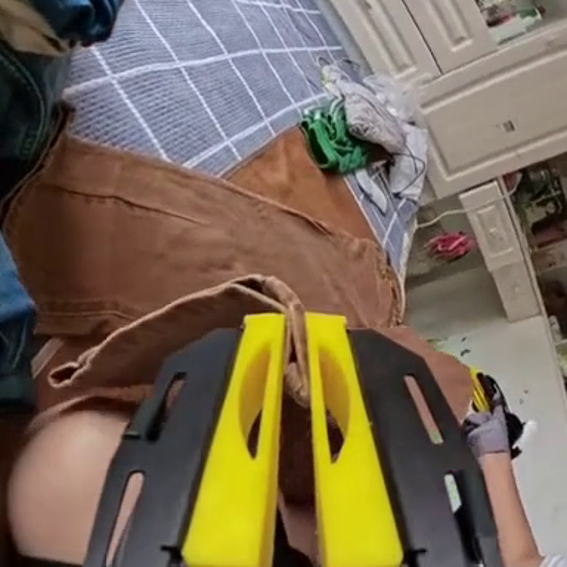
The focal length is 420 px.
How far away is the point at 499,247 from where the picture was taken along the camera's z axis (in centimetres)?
249.8

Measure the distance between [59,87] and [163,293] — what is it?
1.122ft

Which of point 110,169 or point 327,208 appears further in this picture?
point 327,208

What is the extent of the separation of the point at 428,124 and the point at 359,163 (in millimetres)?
874

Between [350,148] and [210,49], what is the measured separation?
0.805 metres

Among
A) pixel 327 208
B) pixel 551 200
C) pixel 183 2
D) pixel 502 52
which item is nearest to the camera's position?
pixel 183 2

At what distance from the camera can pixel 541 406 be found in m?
2.190

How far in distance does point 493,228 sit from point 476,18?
4.156 ft

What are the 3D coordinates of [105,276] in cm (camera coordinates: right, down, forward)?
(-25.4, -1.2, 56.6)

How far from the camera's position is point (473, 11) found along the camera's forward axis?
184.5cm

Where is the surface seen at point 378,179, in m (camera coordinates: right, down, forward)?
(0.451, -0.502, 1.929)

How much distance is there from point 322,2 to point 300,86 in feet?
3.293

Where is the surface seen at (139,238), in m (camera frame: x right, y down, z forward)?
(-0.231, -0.074, 0.646)

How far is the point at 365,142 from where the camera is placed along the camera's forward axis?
179.8cm

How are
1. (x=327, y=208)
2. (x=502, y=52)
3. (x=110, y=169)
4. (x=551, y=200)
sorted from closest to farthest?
(x=110, y=169) < (x=327, y=208) < (x=502, y=52) < (x=551, y=200)

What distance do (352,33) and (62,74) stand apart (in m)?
2.115

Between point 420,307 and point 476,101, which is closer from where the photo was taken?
point 476,101

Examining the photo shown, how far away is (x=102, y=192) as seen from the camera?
0.608 metres

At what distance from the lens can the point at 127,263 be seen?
61.0 cm

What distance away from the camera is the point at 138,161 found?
696mm

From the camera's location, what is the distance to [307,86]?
1.606 metres

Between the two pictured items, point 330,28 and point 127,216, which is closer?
point 127,216

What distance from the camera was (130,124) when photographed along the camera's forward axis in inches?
28.63
